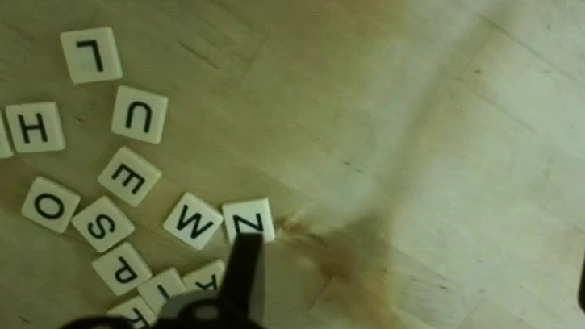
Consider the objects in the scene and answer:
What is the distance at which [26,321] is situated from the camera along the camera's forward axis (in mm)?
262

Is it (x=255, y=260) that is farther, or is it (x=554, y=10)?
(x=554, y=10)

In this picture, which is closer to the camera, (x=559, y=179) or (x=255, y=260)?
(x=255, y=260)

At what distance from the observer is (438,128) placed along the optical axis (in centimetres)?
22.9

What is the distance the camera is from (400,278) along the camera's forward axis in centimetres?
24.9

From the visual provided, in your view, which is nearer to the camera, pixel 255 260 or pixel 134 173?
pixel 255 260

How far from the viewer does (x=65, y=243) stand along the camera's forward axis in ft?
0.82

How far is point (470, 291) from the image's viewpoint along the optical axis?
0.820ft

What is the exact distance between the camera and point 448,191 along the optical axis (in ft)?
0.78

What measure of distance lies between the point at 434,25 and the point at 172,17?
0.313 ft

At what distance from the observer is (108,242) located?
24.4 cm

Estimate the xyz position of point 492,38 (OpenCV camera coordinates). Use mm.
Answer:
(73, -46, 217)

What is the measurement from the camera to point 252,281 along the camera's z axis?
0.13m

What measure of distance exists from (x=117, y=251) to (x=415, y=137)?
130mm

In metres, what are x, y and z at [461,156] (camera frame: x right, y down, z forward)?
(0.066, -0.003, 0.232)

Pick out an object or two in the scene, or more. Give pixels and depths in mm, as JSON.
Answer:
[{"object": "letter blocks", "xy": [139, 114], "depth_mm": 227}]

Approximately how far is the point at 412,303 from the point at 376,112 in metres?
0.09

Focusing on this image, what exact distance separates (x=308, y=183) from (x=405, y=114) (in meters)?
0.05
